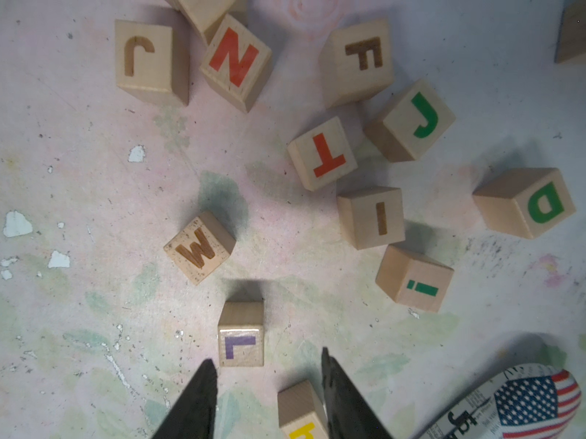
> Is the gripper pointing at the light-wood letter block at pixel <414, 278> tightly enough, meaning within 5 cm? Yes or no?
No.
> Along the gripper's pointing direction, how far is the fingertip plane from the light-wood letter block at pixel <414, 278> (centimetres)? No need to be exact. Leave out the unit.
6
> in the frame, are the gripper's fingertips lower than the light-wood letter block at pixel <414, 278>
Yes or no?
Yes.
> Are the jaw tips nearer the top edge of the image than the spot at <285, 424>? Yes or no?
Yes.
